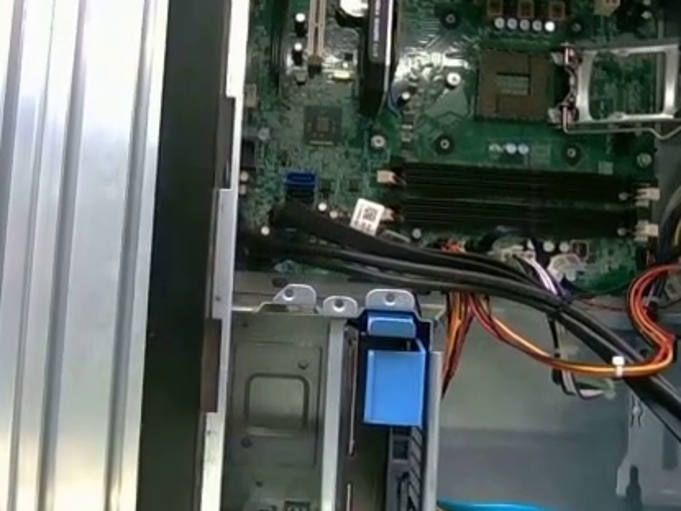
estimated depth of pixel (502, 327) = 31.0 cm.
real distance pixel (484, 165) to pixel (133, 365) = 23.7 cm.
pixel (133, 365) camera depth = 37.9 cm.
pixel (386, 73) depth value = 31.5 cm.
pixel (266, 46) z distance from camera = 38.2 cm.
